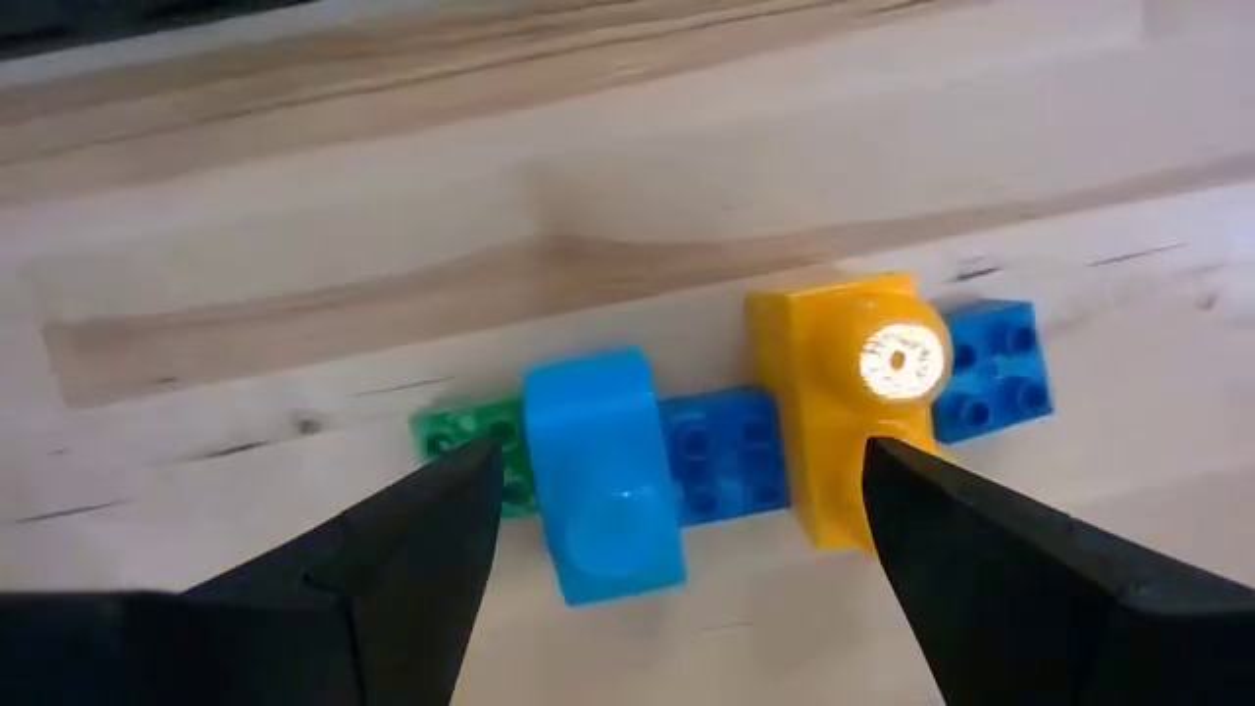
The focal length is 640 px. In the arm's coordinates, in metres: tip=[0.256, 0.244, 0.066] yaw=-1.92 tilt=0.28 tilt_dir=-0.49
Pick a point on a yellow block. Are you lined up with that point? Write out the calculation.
Yellow block: pixel (834, 401)
Going straight down, the gripper lands at: (668, 426)
Gap right in the picture ~ 0.039 m
Gap up in the picture ~ 0.006 m
Picture right, in the arm's axes = (cos(yaw), sin(yaw)) = (cos(-1.92), sin(-1.92)) = (-0.342, -0.940)
Picture up, in the arm's axes = (-sin(yaw), cos(yaw)) = (0.940, -0.342)
Move = gap right * picture right + gap up * picture up = 0.039 * (-0.342, -0.940) + 0.006 * (0.940, -0.342) = (-0.008, -0.039) m
Goal = tip + move = (0.256, 0.244) + (-0.008, -0.039) = (0.248, 0.205) m
Length of the move = sqrt((-0.008)**2 + (-0.039)**2) = 0.040 m
Lined up (within 0.02 m)? 0.040 >= 0.02, so no
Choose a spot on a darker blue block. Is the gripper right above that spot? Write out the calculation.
Darker blue block: pixel (720, 452)
Going straight down, the gripper lands at: (668, 426)
Gap right in the picture ~ 0.016 m
Gap up in the picture ~ -0.011 m
Picture right, in the arm's axes = (cos(yaw), sin(yaw)) = (cos(-1.92), sin(-1.92)) = (-0.342, -0.940)
Picture up, in the arm's axes = (-sin(yaw), cos(yaw)) = (0.940, -0.342)
Move = gap right * picture right + gap up * picture up = 0.016 * (-0.342, -0.940) + (-0.011) * (0.940, -0.342) = (-0.016, -0.011) m
Goal = tip + move = (0.256, 0.244) + (-0.016, -0.011) = (0.240, 0.233) m
Length of the move = sqrt((-0.016)**2 + (-0.011)**2) = 0.019 m
Lined up (within 0.02 m)? 0.019 < 0.02, so yes
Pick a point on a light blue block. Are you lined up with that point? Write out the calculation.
Light blue block: pixel (604, 471)
Going straight down, the gripper lands at: (668, 426)
Gap right in the picture ~ -0.015 m
Gap up in the picture ~ -0.009 m
Picture right, in the arm's axes = (cos(yaw), sin(yaw)) = (cos(-1.92), sin(-1.92)) = (-0.342, -0.940)
Picture up, in the arm's axes = (-sin(yaw), cos(yaw)) = (0.940, -0.342)
Move = gap right * picture right + gap up * picture up = -0.015 * (-0.342, -0.940) + (-0.009) * (0.940, -0.342) = (-0.003, 0.017) m
Goal = tip + move = (0.256, 0.244) + (-0.003, 0.017) = (0.253, 0.261) m
Length of the move = sqrt((-0.003)**2 + 0.017**2) = 0.017 m
Lined up (within 0.02 m)? 0.017 < 0.02, so yes
